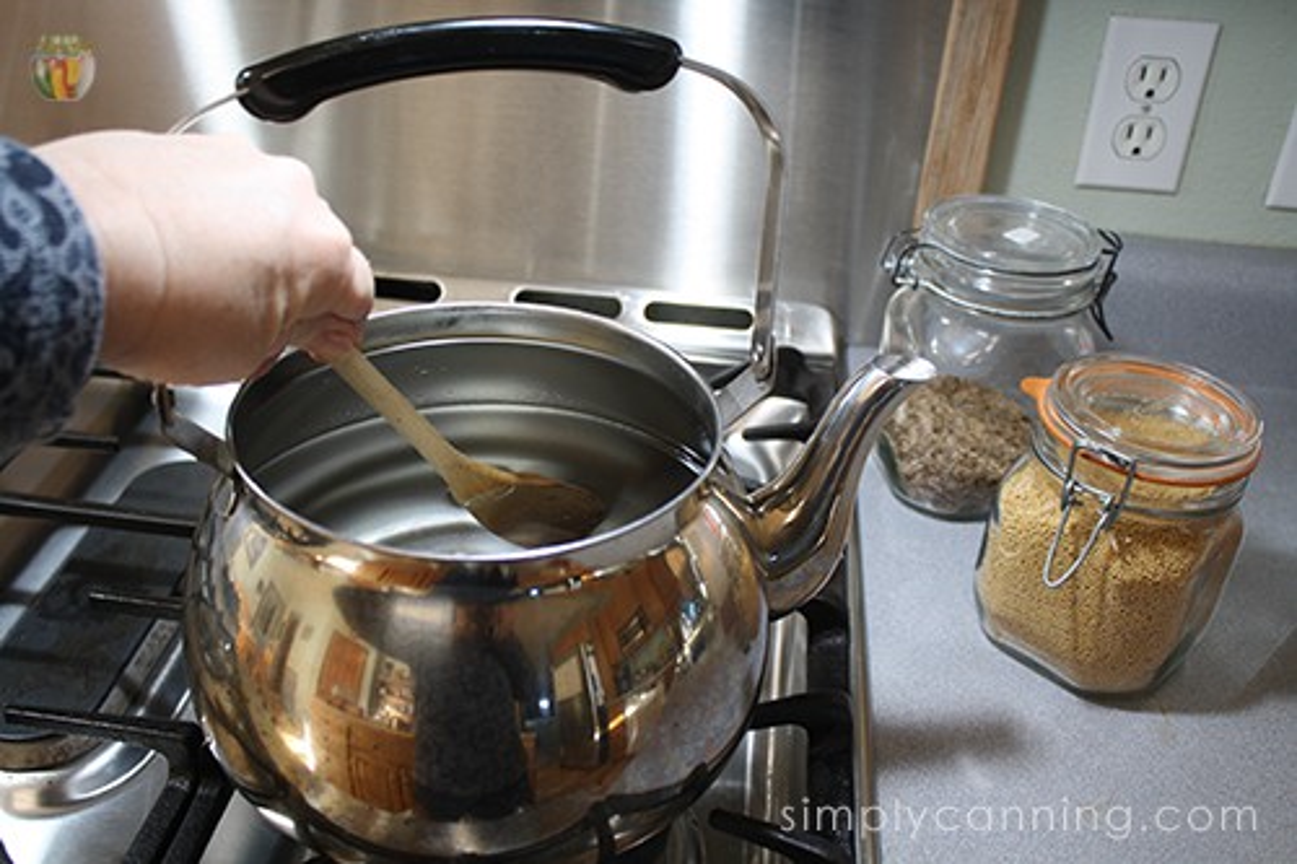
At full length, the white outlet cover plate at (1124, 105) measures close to 10.0cm.
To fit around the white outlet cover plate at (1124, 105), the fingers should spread 5.9cm.
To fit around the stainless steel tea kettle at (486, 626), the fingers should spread 25.4cm.
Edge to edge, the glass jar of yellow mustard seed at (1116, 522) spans 11.3cm.
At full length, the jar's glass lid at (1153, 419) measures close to 11.3cm.
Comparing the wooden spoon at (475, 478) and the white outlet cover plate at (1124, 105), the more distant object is the white outlet cover plate.
